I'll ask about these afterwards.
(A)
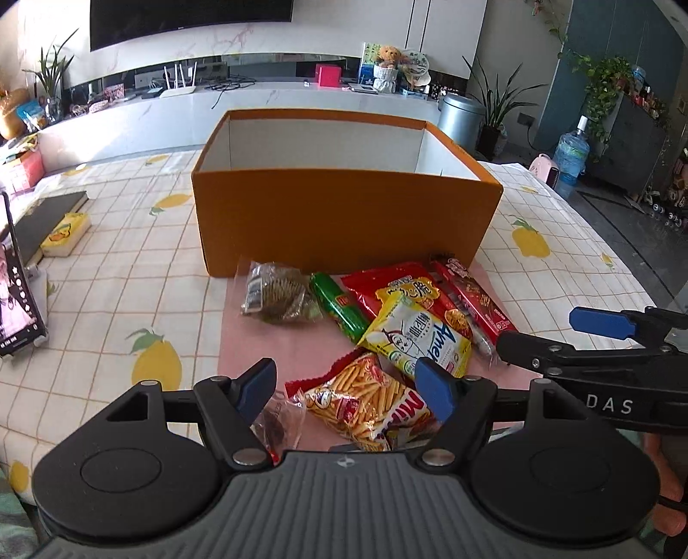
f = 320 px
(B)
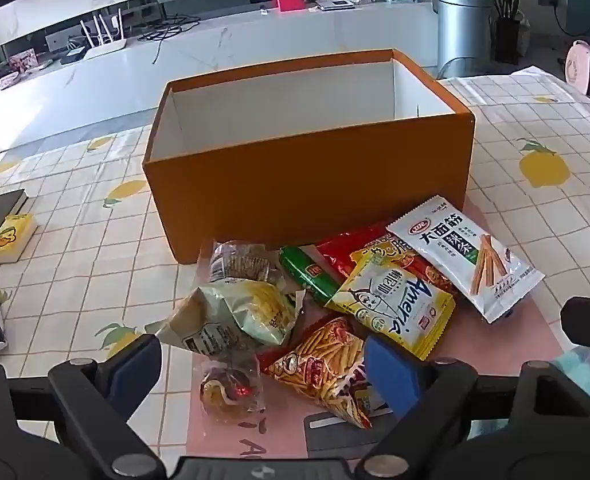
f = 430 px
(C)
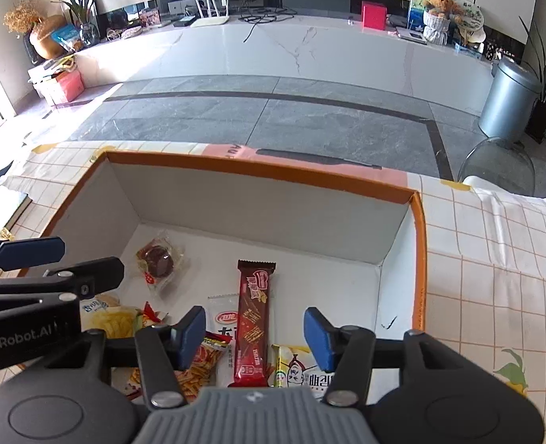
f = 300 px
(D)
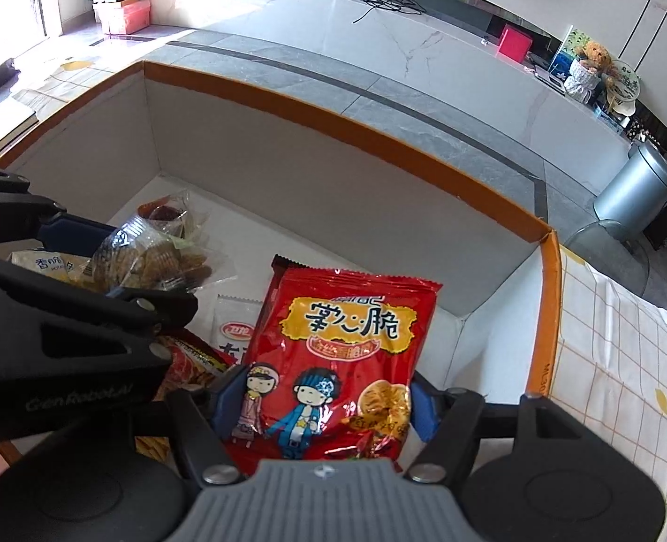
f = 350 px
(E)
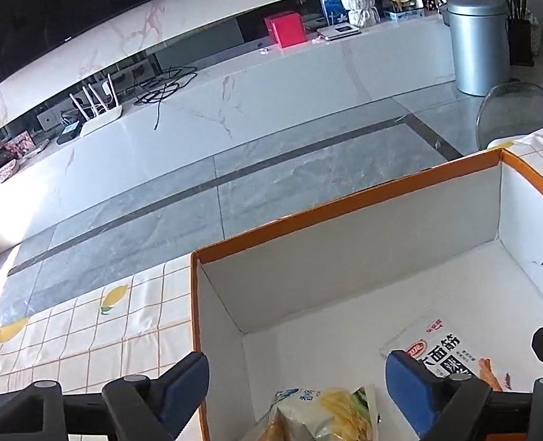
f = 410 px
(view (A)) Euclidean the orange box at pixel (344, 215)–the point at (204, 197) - 12 cm
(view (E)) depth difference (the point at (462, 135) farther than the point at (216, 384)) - 100 cm
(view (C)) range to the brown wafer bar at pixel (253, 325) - 24 cm
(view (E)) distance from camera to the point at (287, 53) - 148 cm
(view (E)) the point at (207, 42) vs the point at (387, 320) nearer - the point at (387, 320)
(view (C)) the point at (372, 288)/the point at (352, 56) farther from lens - the point at (352, 56)
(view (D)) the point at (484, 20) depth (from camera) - 113 cm
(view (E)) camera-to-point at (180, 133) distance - 155 cm
